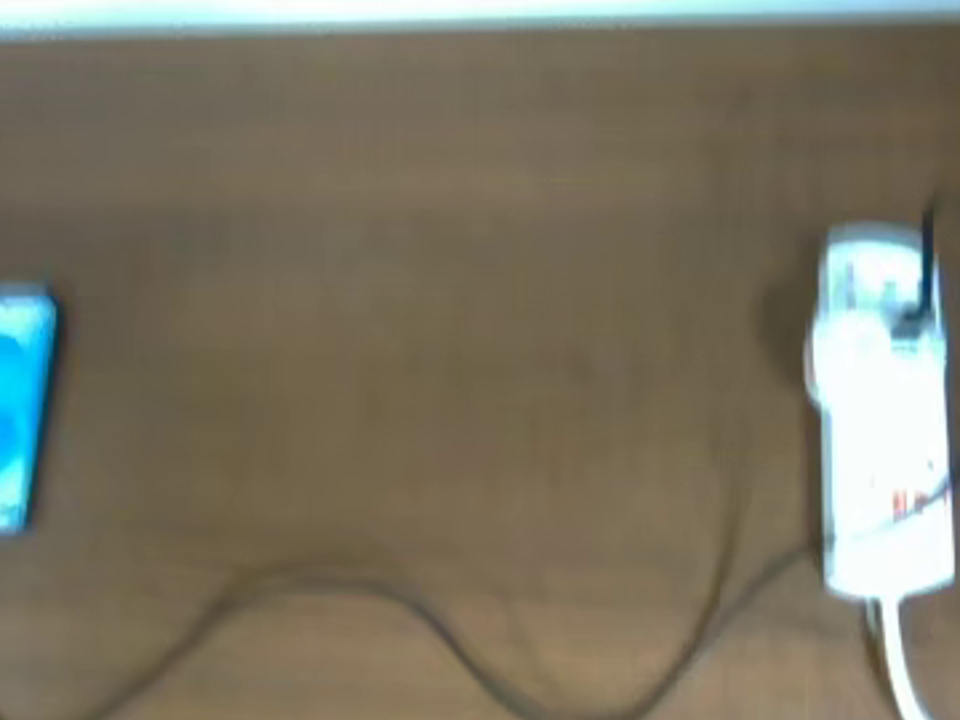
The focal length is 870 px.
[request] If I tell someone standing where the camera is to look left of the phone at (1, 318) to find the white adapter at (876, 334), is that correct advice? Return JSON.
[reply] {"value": "no"}
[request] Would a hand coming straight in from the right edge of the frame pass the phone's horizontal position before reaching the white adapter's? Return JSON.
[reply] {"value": "no"}
